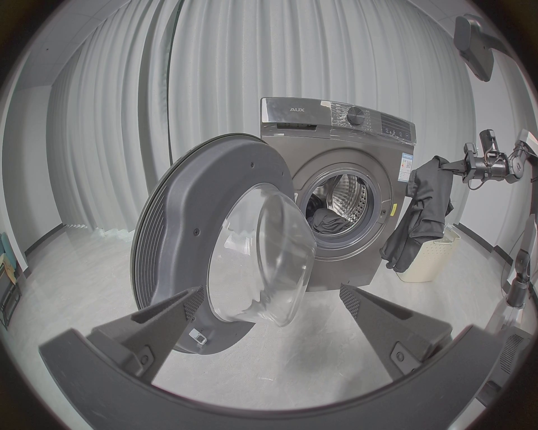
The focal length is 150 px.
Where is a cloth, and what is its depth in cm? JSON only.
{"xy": [326, 221], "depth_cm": 68.4}
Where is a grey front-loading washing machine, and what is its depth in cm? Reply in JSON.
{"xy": [348, 156], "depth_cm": 43.6}
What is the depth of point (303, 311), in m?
0.610
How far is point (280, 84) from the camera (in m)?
0.763
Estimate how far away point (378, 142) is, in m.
0.395
